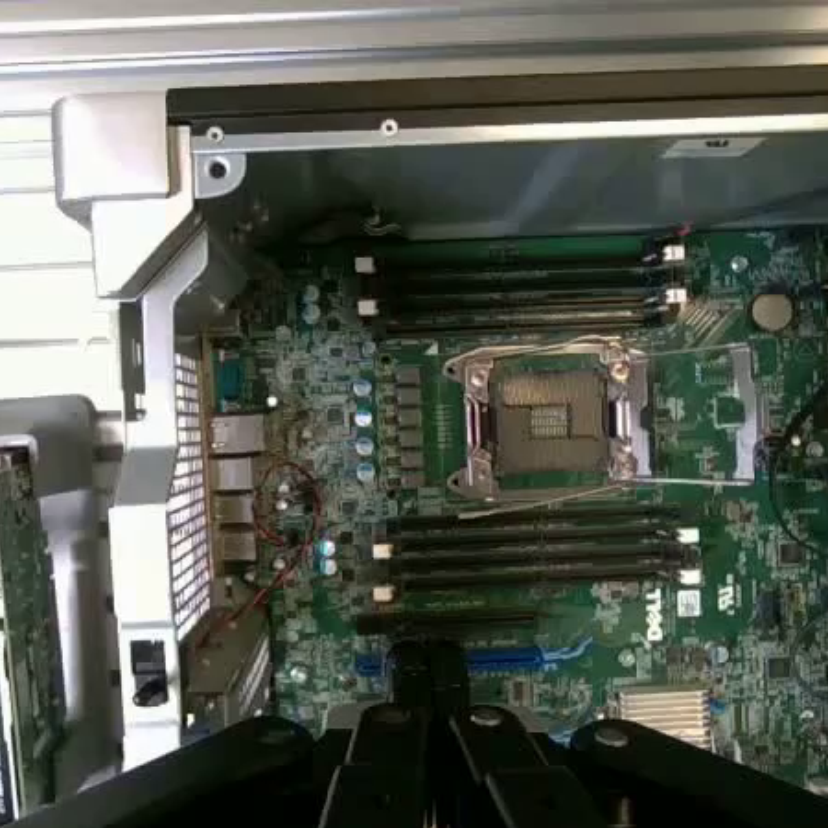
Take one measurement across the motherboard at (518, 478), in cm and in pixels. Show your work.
Real size ≈ 23.3 cm
Edges: (514, 240), (523, 708)
Size in the image = sqrt((523 - 514)^2 + (708 - 240)^2) = 468 px
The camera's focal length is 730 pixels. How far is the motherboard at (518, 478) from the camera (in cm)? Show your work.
Distance = focal length * real size / size in the image = 730 * 23.3 / 468 = 36.3 cm
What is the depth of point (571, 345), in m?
0.356
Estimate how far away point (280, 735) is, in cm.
10.2
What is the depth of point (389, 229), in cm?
33.8
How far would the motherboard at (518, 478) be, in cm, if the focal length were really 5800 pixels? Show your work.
Distance = focal length * real size / size in the image = 5800 * 23.3 / 468 = 288.8 cm
